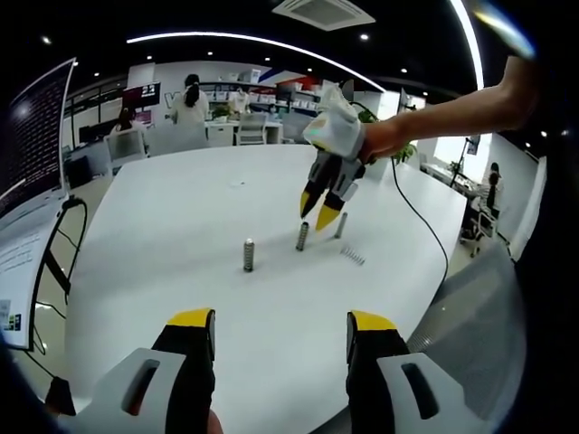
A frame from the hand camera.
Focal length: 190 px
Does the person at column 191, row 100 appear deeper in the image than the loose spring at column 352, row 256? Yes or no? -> yes
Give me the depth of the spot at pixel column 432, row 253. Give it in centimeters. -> 39.7
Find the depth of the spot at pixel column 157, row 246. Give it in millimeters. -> 310
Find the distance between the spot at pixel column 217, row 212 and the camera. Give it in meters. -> 0.433
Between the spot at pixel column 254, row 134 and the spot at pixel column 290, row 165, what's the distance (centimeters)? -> 242.3
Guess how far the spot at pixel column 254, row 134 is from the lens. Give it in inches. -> 112.8
